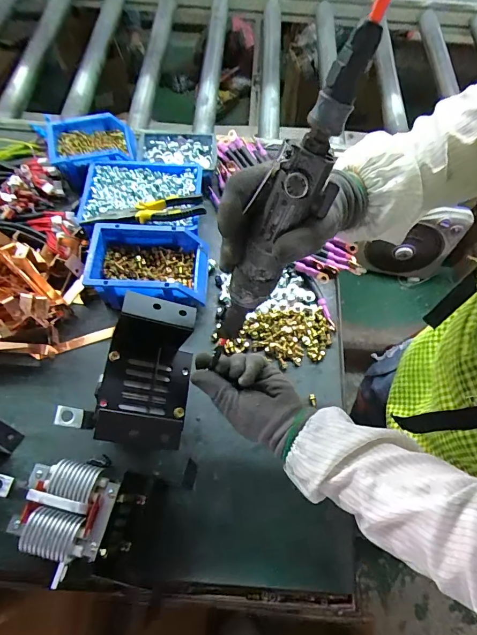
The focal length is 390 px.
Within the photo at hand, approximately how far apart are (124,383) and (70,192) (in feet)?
1.508

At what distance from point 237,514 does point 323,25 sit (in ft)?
4.386

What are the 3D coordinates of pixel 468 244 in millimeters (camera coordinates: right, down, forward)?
(957, -304, 1604)

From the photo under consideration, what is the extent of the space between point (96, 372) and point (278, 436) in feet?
1.007

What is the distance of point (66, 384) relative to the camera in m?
0.557

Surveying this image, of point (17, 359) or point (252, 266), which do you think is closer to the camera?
point (252, 266)

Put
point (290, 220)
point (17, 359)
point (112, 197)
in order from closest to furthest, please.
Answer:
1. point (290, 220)
2. point (17, 359)
3. point (112, 197)

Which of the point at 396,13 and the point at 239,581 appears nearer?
the point at 239,581

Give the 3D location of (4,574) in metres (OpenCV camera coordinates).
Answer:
(-0.282, 0.310, 0.465)

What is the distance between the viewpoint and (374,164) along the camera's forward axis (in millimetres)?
346

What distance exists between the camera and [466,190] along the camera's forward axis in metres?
0.381

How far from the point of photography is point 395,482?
1.085 ft

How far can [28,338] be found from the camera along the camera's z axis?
57.7 centimetres

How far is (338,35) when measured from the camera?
3.872 ft

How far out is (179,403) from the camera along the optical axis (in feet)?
1.521

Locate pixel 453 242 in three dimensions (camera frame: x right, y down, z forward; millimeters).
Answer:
(799, -278, 1433)

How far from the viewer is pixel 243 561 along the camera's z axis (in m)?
0.475

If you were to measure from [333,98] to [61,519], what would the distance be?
471 mm

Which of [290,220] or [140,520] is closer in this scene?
[290,220]

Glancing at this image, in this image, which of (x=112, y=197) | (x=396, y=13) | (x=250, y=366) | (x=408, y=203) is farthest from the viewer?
(x=396, y=13)

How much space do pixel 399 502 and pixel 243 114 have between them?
6.153 ft

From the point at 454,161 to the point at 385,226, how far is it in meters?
0.082

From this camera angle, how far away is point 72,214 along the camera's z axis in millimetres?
641
